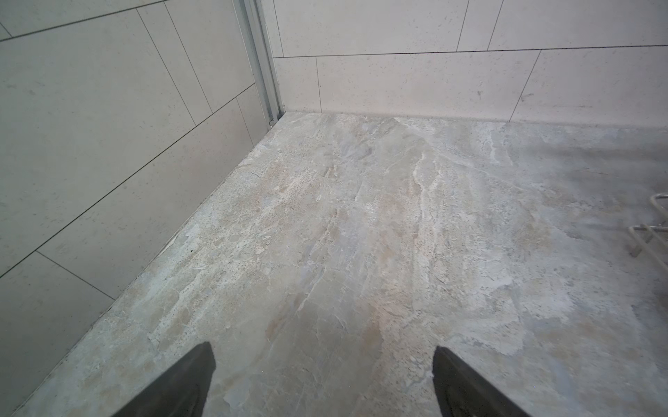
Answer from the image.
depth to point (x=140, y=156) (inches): 10.7
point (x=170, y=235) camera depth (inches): 12.7
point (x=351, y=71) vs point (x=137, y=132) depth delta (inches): 4.8
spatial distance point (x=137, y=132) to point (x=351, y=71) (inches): 12.5
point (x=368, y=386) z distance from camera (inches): 5.8
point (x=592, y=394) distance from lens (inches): 5.3
